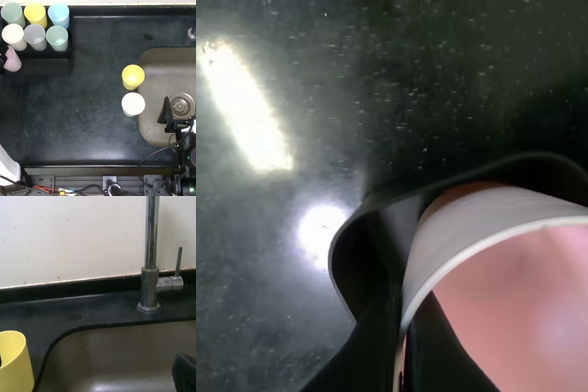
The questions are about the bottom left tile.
The side offset from the fingertips to the faucet near [149, 261] works out to 4 in to the right.
Only counting the approach direction, the faucet near [149, 261] is forward of the fingertip plane by 11 in.
